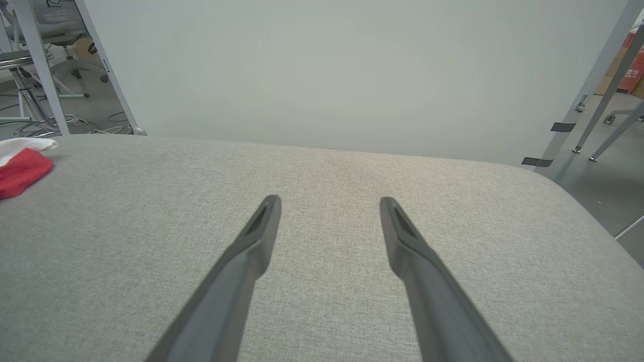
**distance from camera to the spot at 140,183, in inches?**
Approximately 13.8 inches.

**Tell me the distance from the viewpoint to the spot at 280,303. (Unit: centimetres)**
Approximately 21.7 centimetres.

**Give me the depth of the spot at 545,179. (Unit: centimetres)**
Approximately 42.4 centimetres.

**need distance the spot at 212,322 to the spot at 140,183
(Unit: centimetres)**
Approximately 37.6 centimetres.

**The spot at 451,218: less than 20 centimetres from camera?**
No.

